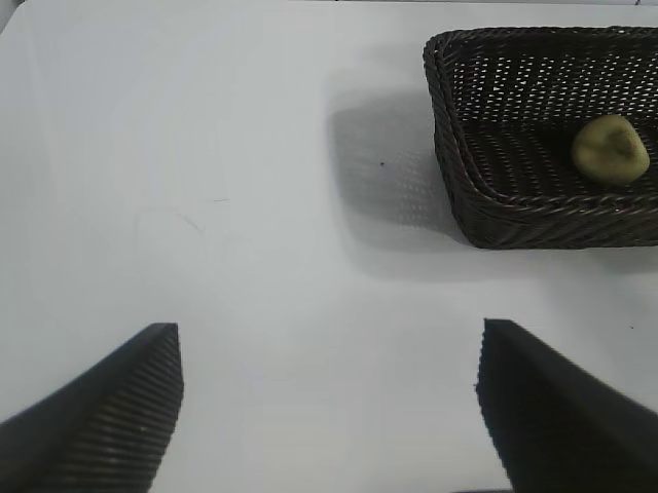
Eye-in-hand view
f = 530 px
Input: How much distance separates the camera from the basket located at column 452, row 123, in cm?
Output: 39.4 cm
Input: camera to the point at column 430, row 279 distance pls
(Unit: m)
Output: 0.417 m
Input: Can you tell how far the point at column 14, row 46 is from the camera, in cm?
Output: 57.1 cm
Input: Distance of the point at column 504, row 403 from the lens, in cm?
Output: 11.1 cm
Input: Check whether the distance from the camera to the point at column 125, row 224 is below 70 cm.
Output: Yes
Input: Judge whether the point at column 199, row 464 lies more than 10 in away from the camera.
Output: Yes
